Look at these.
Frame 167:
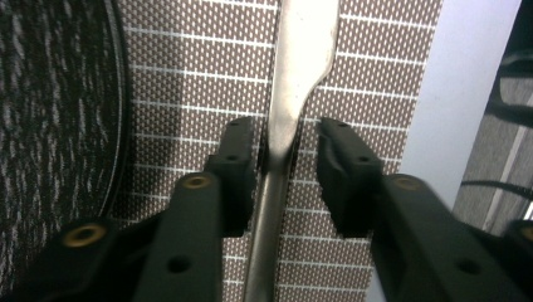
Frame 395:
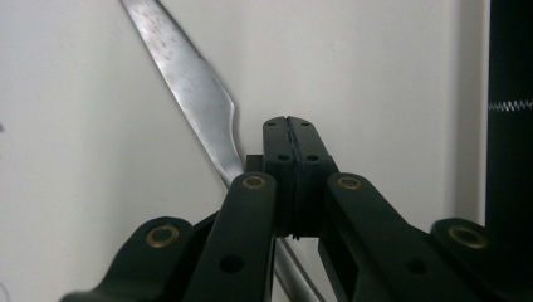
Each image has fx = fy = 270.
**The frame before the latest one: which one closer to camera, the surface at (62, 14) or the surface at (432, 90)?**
The closer one is the surface at (62, 14).

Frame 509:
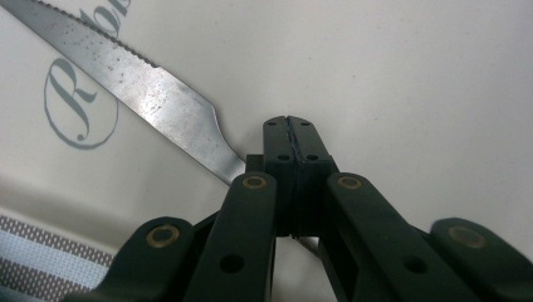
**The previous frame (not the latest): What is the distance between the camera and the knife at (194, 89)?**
Roughly 0.121 metres from the viewpoint.

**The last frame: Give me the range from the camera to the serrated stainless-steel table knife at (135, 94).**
0.106 metres or so.

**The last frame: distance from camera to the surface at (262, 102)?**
The depth is 0.107 metres.

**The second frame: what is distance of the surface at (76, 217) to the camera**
0.118 metres or so.

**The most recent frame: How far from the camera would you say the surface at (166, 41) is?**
Close to 0.105 metres.

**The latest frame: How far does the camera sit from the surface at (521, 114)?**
I'd estimate 0.110 metres.

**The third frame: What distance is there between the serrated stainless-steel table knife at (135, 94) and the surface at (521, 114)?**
approx 0.155 metres

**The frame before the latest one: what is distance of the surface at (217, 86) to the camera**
I'd estimate 0.122 metres.

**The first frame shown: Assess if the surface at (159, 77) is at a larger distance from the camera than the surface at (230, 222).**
yes

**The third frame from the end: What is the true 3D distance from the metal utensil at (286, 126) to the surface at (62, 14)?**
0.079 metres

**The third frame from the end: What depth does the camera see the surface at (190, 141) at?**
0.109 metres, roughly.

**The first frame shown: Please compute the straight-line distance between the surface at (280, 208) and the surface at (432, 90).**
I'd say 0.076 metres.

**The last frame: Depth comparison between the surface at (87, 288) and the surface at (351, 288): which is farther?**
Farther: the surface at (87, 288)

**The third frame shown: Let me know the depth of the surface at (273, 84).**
It's about 0.107 metres away.

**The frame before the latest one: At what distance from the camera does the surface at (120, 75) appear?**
0.120 metres.

